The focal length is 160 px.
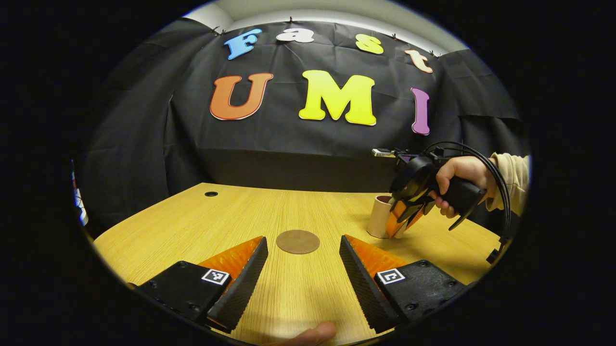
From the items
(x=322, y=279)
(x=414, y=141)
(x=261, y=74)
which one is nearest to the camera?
(x=322, y=279)

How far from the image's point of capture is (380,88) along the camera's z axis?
0.555 meters

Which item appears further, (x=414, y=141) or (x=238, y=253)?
(x=414, y=141)

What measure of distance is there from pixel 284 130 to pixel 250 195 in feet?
1.010

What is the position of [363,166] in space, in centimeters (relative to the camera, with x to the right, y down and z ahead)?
(24.8, -4.8, 62.6)

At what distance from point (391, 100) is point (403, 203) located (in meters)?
0.624

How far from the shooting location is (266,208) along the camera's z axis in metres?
0.427

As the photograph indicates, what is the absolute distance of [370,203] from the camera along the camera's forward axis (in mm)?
512

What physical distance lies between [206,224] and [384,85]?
0.917m

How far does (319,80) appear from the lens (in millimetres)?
548

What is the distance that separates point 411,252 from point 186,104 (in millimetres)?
944

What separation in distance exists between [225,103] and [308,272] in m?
0.702

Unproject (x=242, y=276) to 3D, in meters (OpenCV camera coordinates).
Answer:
(-0.041, 0.075, 0.074)

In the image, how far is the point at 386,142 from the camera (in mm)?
609

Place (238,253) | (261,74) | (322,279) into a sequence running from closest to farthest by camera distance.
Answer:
1. (238,253)
2. (322,279)
3. (261,74)

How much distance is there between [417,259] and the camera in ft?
0.650

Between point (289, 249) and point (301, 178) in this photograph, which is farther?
point (301, 178)

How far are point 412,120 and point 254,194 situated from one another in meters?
0.801

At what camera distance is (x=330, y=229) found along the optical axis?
33.3 centimetres

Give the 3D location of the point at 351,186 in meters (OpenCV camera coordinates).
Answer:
(0.197, 0.048, 0.646)

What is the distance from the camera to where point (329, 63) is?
53.4 cm

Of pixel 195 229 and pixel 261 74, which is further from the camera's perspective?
pixel 261 74

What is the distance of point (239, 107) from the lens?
533 mm
